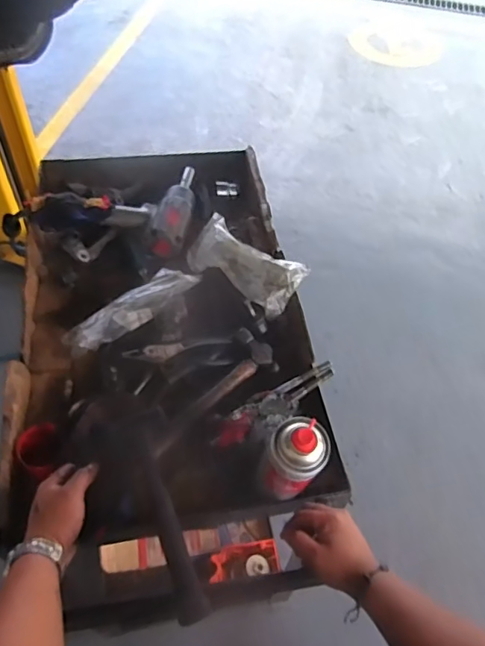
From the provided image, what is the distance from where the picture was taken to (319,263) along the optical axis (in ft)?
6.433

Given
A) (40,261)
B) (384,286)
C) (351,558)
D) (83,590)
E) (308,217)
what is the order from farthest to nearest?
1. (308,217)
2. (384,286)
3. (83,590)
4. (40,261)
5. (351,558)

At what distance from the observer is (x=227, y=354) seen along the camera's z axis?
82.4 centimetres

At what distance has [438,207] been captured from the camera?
91.05 inches

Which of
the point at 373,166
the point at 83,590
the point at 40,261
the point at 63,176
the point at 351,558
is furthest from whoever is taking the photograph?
the point at 373,166

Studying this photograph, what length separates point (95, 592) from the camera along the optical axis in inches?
49.40

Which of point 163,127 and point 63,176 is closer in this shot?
point 63,176

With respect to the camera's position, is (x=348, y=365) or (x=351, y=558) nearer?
(x=351, y=558)

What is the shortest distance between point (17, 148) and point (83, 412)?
1541 millimetres

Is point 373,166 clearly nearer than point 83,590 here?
No

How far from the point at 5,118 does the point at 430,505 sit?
1.905 m

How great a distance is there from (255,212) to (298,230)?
1.043m

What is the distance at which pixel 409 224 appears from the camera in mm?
2187

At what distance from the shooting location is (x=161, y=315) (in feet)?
2.875

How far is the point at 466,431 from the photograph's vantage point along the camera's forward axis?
165.6 centimetres

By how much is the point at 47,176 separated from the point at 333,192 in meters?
1.522

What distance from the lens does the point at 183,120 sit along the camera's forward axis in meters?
2.643

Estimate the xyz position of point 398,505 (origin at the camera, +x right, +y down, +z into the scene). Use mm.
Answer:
(453, 531, 1494)

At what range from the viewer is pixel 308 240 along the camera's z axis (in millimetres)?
2063

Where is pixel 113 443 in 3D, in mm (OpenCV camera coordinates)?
(-167, 156, 665)

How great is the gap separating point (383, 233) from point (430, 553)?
121.4 centimetres

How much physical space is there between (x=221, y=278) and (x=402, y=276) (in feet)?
4.129

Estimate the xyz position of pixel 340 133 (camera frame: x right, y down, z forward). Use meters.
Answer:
(0.512, -0.988, 2.681)
